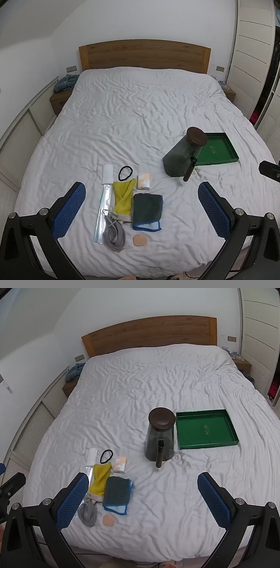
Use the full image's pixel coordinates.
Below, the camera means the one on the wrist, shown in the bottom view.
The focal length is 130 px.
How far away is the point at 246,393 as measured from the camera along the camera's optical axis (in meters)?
0.683

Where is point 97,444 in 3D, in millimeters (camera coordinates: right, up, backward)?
(-222, -85, -681)

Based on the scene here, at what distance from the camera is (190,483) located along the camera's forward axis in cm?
46.2

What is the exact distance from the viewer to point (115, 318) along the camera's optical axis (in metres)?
1.247

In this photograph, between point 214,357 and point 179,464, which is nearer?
point 179,464

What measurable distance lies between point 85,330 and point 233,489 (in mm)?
2135

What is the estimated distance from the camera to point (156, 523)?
0.393m

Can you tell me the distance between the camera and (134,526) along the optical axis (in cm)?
40.1

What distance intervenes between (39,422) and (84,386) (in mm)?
793

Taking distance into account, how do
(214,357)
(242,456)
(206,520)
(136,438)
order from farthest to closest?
(214,357)
(136,438)
(242,456)
(206,520)

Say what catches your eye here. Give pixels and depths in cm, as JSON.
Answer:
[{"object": "towel", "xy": [117, 495], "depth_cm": 47.2}, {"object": "green tray", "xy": [205, 429], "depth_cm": 60.0}, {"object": "brown lid", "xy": [161, 418], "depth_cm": 43.4}]

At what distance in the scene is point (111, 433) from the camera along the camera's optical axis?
707 mm

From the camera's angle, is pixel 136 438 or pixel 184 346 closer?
pixel 136 438

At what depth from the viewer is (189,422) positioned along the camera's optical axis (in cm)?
64.9

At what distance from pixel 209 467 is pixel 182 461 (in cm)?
11.8

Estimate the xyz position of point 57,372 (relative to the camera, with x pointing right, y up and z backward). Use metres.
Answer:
(-1.225, 0.835, -1.620)

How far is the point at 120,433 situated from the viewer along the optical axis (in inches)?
27.38

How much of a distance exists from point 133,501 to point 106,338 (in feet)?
5.907
